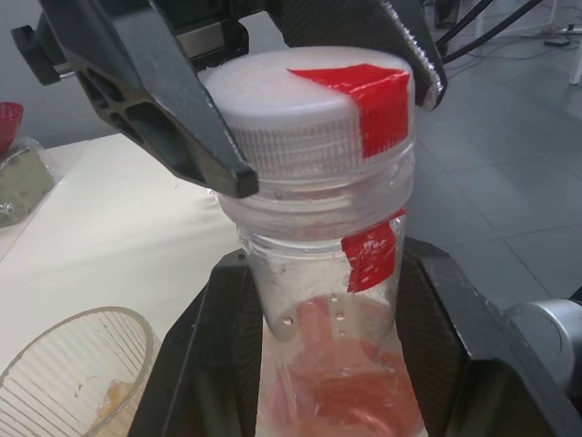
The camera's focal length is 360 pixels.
Depth order question: does the spot at pixel <19, 249> come after the spot at pixel <426, 72> going away from the camera? True or false?
true
Estimate the distance from the camera to the spot at pixel <29, 395>. Measure in meters. Round it.
approx. 0.16 metres
Report the depth value at the spot at pixel <383, 367>. Measure in meters. Round it.
approx. 0.08 metres
